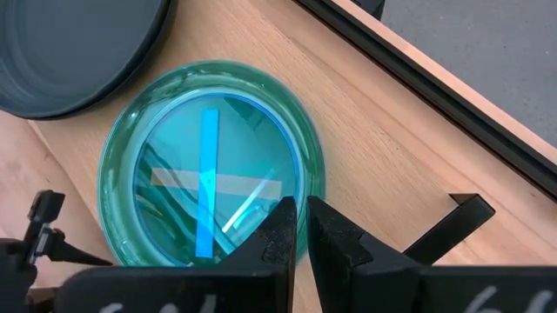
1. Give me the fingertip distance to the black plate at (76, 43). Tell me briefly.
The distance separating the black plate at (76, 43) from the fingertips is 9.4 inches.
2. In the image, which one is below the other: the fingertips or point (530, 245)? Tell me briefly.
Point (530, 245) appears below the fingertips in the image.
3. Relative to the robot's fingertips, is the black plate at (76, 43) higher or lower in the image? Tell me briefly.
The black plate at (76, 43) is higher in the image.
